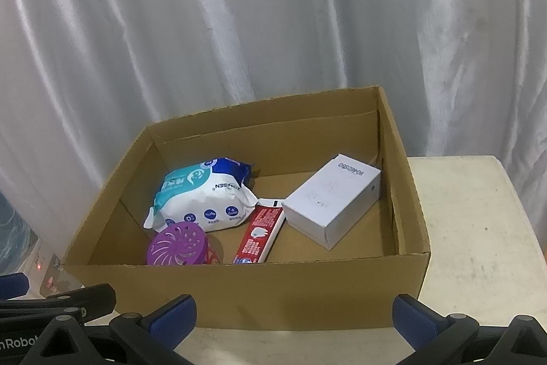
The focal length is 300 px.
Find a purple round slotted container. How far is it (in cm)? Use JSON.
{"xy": [179, 247], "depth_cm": 28.3}
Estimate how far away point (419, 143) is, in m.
0.465
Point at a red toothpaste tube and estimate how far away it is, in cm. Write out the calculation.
Pixel: (259, 241)
Endpoints: (246, 228), (274, 240)
Apparent size = sqrt((274 - 246)^2 + (240 - 228)^2) = 30 px
Actual size: about 3.4 cm
Depth = focal length * actual size / apparent size = 300 * 3.4 / 30 = 34.0 cm
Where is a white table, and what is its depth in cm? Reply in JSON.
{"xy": [475, 239], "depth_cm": 28.7}
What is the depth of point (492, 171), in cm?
34.2
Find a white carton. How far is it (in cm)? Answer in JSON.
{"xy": [333, 200], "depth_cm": 30.7}
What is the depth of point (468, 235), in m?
0.292
